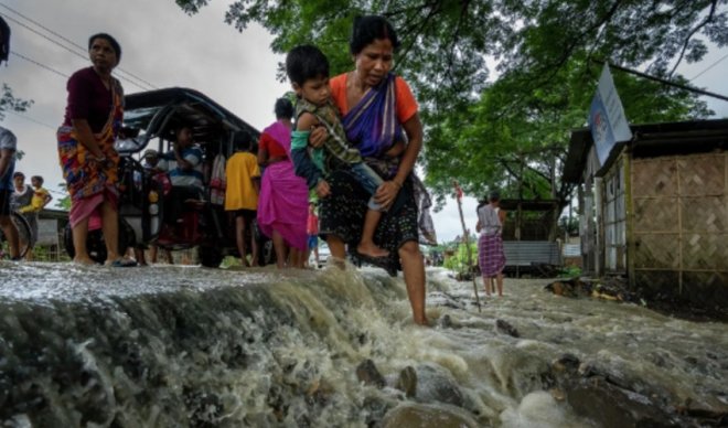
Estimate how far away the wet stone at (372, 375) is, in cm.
217.6
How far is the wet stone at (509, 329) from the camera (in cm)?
342.0
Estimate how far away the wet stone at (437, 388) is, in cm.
216.8
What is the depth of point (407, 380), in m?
2.130
